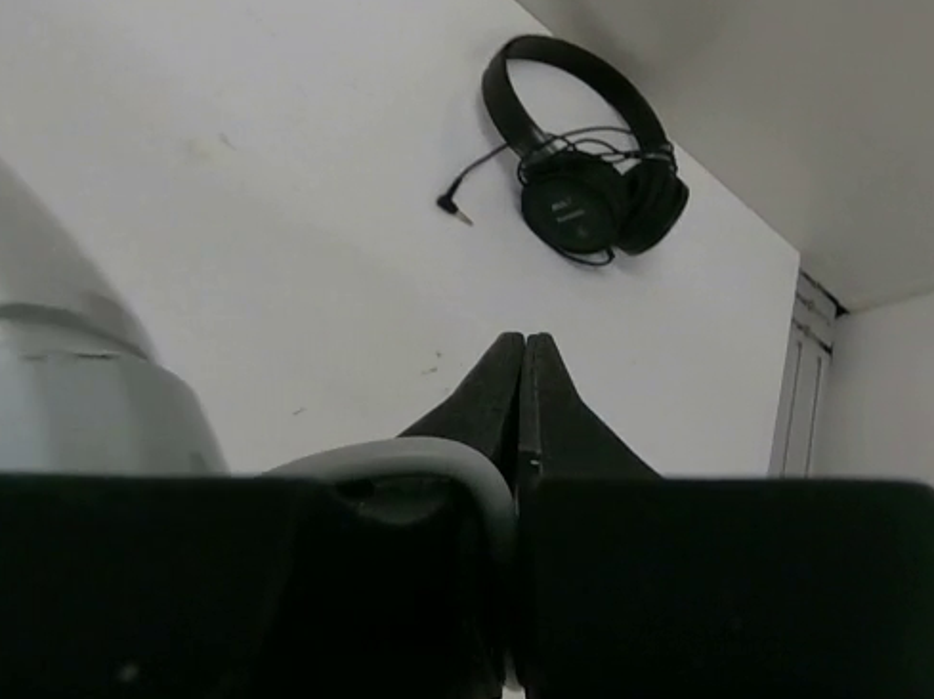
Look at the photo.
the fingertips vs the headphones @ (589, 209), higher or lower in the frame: Lower
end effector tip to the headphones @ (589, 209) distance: 34 centimetres
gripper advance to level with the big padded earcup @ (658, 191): 28 centimetres
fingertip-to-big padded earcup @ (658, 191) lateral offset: Right: 7 centimetres
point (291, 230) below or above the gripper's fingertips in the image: Above
